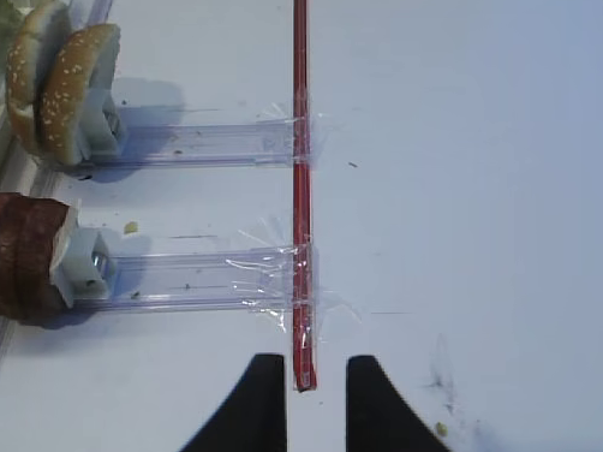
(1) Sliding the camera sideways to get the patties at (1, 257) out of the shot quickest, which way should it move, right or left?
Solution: right
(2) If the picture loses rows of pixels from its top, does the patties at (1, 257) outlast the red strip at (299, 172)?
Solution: yes
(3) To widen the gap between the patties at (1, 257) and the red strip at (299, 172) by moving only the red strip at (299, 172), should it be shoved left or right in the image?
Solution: right
